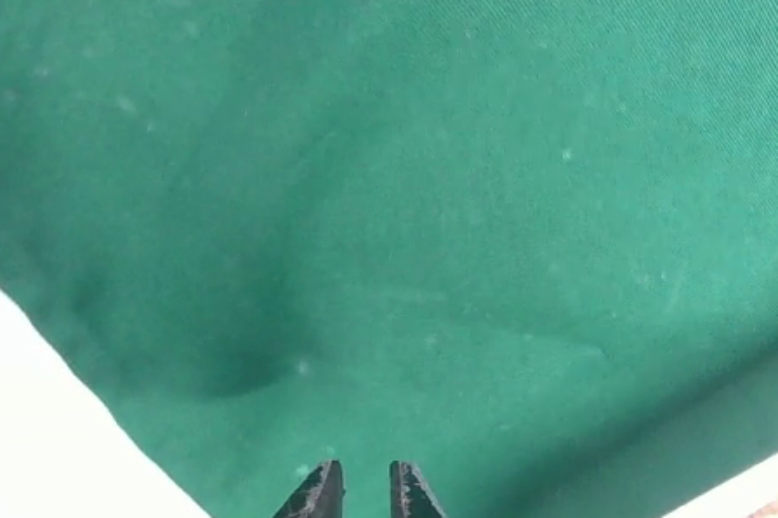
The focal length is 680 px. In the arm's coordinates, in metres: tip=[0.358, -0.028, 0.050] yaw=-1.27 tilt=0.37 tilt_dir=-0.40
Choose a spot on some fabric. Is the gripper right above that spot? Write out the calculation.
Fabric: pixel (450, 204)
Spot straight below the gripper: (339, 380)
Gap right in the picture ≈ 0.028 m
Gap up in the picture ≈ 0.046 m
Picture right, in the arm's axes = (cos(yaw), sin(yaw)) = (cos(-1.27), sin(-1.27)) = (0.296, -0.955)
Picture up, in the arm's axes = (-sin(yaw), cos(yaw)) = (0.955, 0.296)
Move = gap right * picture right + gap up * picture up = 0.028 * (0.296, -0.955) + 0.046 * (0.955, 0.296) = (0.052, -0.013) m
Goal = tip + move = (0.358, -0.028) + (0.052, -0.013) = (0.410, -0.041) m
Distance to move = sqrt(0.052^2 + (-0.013)^2) = 0.054 m
Lined up (within 0.02 m)? 0.054 >= 0.02, so no
